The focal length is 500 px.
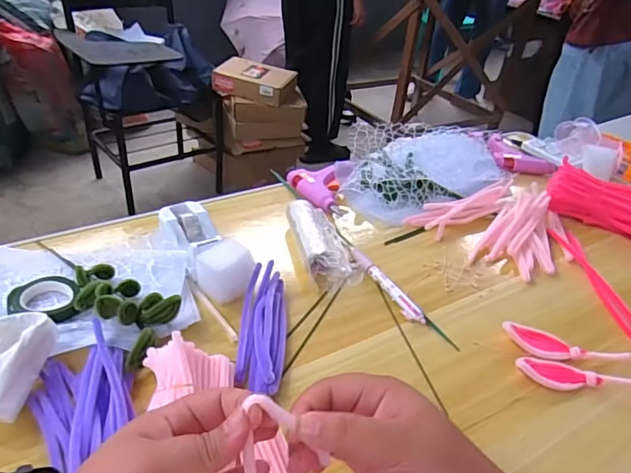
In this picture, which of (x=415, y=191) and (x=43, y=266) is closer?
(x=43, y=266)

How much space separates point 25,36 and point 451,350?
2.098 meters

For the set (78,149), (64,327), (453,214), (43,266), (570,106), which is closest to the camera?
(64,327)

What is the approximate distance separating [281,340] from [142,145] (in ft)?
6.294

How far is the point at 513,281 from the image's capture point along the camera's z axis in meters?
0.587

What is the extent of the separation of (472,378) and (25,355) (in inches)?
15.24

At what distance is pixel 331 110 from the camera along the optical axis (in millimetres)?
2220

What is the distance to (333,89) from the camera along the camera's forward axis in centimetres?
217.5

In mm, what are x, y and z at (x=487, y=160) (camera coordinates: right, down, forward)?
(273, -119, 796)

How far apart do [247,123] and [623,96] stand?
1279mm

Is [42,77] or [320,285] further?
[42,77]

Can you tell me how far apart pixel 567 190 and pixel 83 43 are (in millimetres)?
1353

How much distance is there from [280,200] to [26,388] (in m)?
0.403

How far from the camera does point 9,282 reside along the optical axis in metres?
0.522

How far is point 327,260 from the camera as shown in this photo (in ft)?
1.784

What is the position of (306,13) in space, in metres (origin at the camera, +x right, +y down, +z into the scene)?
(-0.034, -0.890, 2.039)

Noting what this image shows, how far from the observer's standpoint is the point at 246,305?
504mm

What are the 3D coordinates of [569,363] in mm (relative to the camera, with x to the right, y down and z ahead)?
(250, 125, 492)

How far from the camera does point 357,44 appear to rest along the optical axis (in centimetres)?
265.7

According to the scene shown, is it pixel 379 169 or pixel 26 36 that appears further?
pixel 26 36

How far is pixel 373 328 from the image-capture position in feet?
1.688

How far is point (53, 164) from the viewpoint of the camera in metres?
2.141

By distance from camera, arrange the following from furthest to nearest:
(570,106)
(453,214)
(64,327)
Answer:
(570,106) → (453,214) → (64,327)
